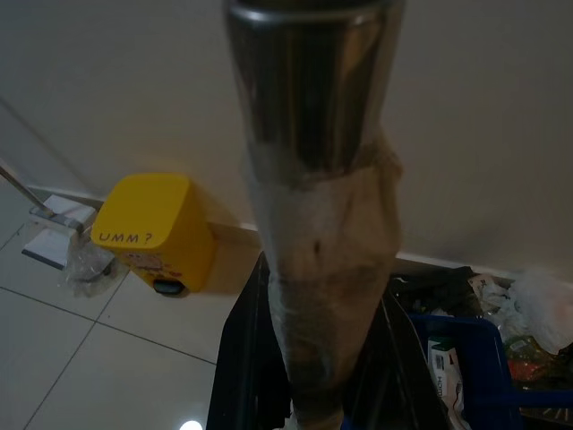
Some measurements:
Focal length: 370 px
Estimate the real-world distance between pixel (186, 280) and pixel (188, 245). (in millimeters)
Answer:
About 115mm apart.
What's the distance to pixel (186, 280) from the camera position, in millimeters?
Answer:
The depth is 1015mm.
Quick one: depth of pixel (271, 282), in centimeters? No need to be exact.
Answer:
Looks like 6cm.
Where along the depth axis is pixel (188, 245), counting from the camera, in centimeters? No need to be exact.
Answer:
Approximately 97cm.
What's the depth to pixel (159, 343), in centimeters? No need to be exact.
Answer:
Somewhere near 99cm.
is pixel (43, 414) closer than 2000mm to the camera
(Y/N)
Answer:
Y.
